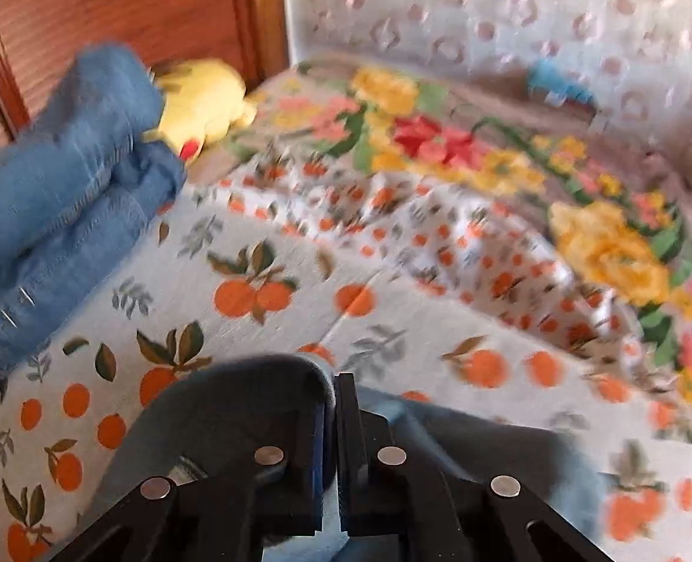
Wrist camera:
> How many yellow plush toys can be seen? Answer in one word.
One
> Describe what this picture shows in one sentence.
A black gripper is holding a piece of blue denim over a bed with fruit-patterned and floral fabrics, with more folded denim and a yellow plush toy to the left.
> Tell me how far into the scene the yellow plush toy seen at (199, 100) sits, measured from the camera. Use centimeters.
Somewhere near 60.9 cm.
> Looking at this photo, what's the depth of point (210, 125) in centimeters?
Its depth is about 62.7 cm.
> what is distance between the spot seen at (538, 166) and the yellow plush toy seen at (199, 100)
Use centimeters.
roughly 74.6 cm
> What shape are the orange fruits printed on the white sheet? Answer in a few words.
Roughly round
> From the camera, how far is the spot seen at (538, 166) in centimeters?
Roughly 75.1 cm.
